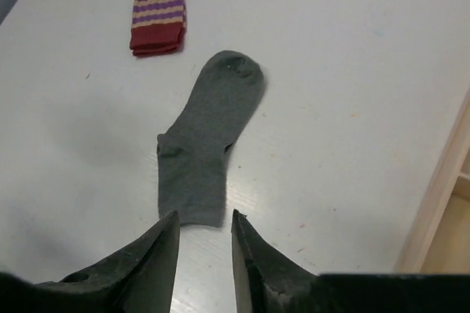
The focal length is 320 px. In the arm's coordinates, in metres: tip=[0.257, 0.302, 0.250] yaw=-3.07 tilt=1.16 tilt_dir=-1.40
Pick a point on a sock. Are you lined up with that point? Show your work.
Sock: pixel (159, 6)
Spot straight below the gripper: (258, 251)
Gap right in the picture ≈ -0.136 m
Gap up in the picture ≈ 0.359 m
Picture right, in the arm's axes = (cos(yaw), sin(yaw)) = (cos(-3.07), sin(-3.07)) = (-0.997, -0.072)
Picture up, in the arm's axes = (-sin(yaw), cos(yaw)) = (0.072, -0.997)
Move = gap right * picture right + gap up * picture up = -0.136 * (-0.997, -0.072) + 0.359 * (0.072, -0.997) = (0.161, -0.348) m
Goal = tip + move = (0.257, 0.302) + (0.161, -0.348) = (0.418, -0.046) m
Length of the move = sqrt(0.161^2 + (-0.348)^2) = 0.383 m
Lined up (within 0.02 m)? 0.383 >= 0.02, so no
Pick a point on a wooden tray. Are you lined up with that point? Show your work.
Wooden tray: pixel (447, 222)
Spot straight below the gripper: (258, 251)
Gap right in the picture ≈ 0.202 m
Gap up in the picture ≈ 0.028 m
Picture right, in the arm's axes = (cos(yaw), sin(yaw)) = (cos(-3.07), sin(-3.07)) = (-0.997, -0.072)
Picture up, in the arm's axes = (-sin(yaw), cos(yaw)) = (0.072, -0.997)
Move = gap right * picture right + gap up * picture up = 0.202 * (-0.997, -0.072) + 0.028 * (0.072, -0.997) = (-0.199, -0.042) m
Goal = tip + move = (0.257, 0.302) + (-0.199, -0.042) = (0.058, 0.260) m
Length of the move = sqrt((-0.199)^2 + (-0.042)^2) = 0.203 m
Lined up (within 0.02 m)? 0.203 >= 0.02, so no
